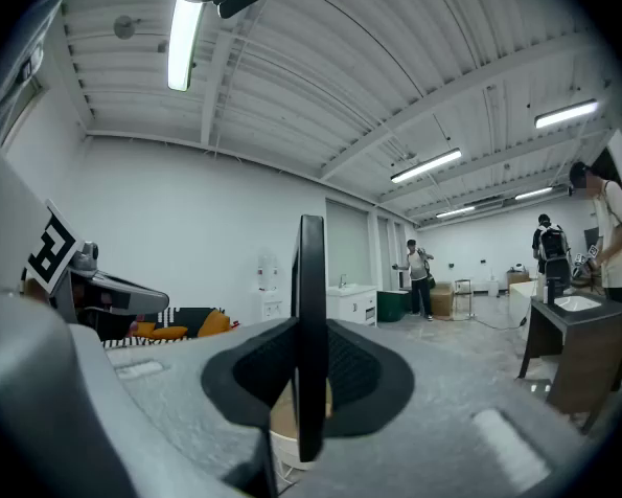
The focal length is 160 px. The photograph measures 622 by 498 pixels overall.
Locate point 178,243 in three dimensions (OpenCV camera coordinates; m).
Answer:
(-1.574, -0.049, 1.549)

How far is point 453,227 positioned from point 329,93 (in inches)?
222.58

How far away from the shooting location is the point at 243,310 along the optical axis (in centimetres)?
189.4

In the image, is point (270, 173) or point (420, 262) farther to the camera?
point (420, 262)

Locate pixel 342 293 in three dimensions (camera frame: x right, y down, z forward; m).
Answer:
(0.450, 0.641, 2.220)

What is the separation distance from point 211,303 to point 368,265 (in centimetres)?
327.1

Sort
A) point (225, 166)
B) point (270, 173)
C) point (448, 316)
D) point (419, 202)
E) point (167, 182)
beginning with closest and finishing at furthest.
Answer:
point (167, 182) < point (225, 166) < point (270, 173) < point (448, 316) < point (419, 202)

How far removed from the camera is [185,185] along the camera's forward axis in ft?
5.323

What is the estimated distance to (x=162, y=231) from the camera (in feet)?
4.749

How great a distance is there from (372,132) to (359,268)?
8.655 ft

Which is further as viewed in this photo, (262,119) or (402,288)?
(402,288)

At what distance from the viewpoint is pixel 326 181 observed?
8.925ft

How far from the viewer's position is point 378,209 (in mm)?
4014

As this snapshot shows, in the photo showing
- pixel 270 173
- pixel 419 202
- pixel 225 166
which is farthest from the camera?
pixel 419 202

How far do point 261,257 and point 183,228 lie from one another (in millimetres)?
1048

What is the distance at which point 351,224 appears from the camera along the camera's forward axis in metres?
3.476

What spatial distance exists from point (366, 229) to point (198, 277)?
357.8cm

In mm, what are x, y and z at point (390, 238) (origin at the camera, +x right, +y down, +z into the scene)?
(2380, -311, 4447)

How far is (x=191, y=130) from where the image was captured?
1.474 m

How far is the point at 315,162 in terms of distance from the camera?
2.454m

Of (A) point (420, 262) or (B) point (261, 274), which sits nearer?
(B) point (261, 274)

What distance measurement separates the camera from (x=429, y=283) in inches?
122.68

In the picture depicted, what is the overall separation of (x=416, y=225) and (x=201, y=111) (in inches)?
257.09
